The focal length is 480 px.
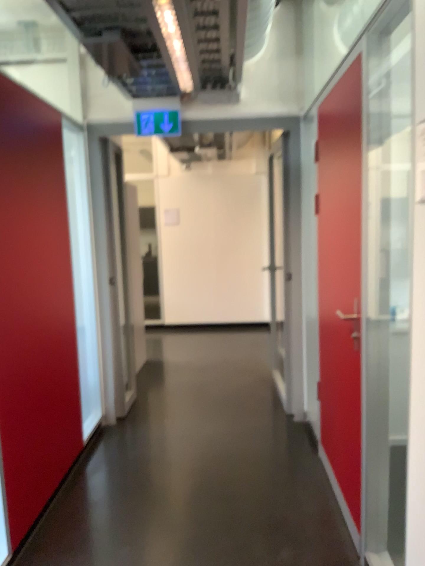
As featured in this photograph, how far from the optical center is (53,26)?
3.40 metres

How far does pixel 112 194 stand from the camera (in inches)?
146

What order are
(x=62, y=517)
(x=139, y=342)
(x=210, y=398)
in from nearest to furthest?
(x=62, y=517)
(x=210, y=398)
(x=139, y=342)

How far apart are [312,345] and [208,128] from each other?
166cm

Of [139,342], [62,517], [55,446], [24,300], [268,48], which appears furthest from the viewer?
[139,342]

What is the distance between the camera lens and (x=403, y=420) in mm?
1895

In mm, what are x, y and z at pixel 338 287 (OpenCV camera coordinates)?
(598, 29, 2283)

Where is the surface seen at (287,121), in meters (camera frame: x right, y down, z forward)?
(0.52, -1.11, 3.33)

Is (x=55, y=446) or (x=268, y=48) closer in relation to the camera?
(x=55, y=446)

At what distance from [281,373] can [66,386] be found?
177 cm

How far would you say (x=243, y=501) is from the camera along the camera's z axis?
8.20ft

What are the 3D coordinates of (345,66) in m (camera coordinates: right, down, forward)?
(0.55, -0.90, 2.00)

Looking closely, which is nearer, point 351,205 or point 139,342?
point 351,205

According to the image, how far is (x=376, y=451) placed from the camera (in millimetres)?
1938

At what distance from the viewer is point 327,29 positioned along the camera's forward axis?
3.13 meters

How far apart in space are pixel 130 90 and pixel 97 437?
2392mm

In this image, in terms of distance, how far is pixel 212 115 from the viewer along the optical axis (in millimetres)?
3312

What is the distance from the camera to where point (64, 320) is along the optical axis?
2.80 metres

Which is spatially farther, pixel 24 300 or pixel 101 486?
pixel 101 486

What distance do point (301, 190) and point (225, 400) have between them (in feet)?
5.96

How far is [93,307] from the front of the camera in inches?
137

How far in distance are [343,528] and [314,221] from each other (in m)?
1.67

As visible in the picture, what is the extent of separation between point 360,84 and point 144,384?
10.9ft
